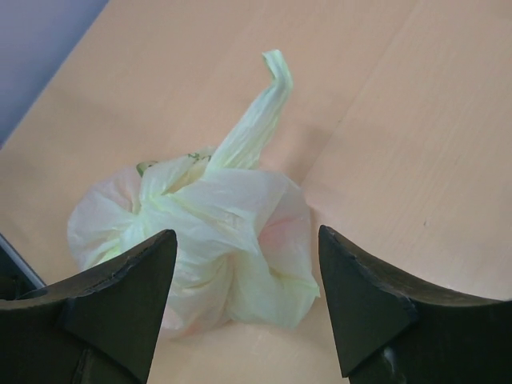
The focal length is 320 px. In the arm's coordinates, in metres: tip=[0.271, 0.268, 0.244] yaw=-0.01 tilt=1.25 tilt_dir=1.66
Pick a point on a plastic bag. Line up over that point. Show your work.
Plastic bag: pixel (238, 218)
Spot straight below the gripper: (312, 278)
Offset right in the picture ≈ -0.032 m
Offset up in the picture ≈ 0.033 m
Picture right, in the arm's axes = (cos(yaw), sin(yaw)) = (cos(-0.01), sin(-0.01)) = (1.000, -0.010)
Picture up, in the arm's axes = (-sin(yaw), cos(yaw)) = (0.010, 1.000)
Move = offset right × picture right + offset up × picture up = -0.032 × (1.000, -0.010) + 0.033 × (0.010, 1.000) = (-0.032, 0.033) m
Goal = tip + move = (0.271, 0.268) + (-0.032, 0.033) = (0.239, 0.301) m
Distance to move = √((-0.032)² + 0.033²) = 0.046 m
Already lined up (within 0.02 m)? 0.046 ≥ 0.02, so no
